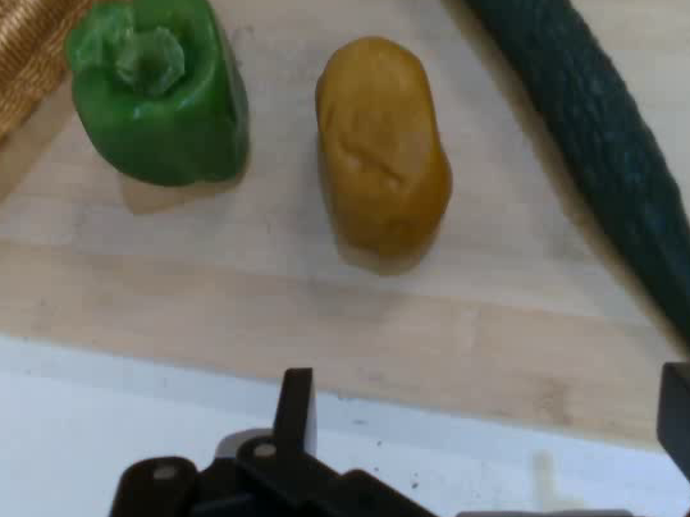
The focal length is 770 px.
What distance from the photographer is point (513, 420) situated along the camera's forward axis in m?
0.33

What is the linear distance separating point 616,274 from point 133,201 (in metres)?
0.24

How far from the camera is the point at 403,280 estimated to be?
1.173 feet

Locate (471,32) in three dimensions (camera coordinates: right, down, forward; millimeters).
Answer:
(61, -109, 373)

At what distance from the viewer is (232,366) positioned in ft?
1.21

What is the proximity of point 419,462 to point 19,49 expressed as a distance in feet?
0.86

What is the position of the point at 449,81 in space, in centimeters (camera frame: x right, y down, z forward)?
(5.0, -8.5, 37.2)

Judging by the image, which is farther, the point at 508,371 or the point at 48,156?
the point at 48,156

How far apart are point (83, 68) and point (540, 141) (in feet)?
0.67

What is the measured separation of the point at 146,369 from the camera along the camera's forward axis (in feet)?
1.24

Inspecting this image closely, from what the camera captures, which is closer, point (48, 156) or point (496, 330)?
point (496, 330)

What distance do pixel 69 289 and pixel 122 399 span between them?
6.5 cm

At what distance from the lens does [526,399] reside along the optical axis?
1.096 feet

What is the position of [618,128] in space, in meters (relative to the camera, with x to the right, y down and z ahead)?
(0.109, -0.052, 0.312)

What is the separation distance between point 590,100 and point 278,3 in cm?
17.3

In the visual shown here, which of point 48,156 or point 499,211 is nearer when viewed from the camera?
point 499,211

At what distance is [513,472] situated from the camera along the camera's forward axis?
12.96 inches

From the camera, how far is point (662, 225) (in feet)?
1.01

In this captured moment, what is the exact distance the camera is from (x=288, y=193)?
0.38 meters

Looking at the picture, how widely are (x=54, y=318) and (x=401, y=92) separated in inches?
8.37

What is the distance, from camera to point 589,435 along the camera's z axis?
1.068ft
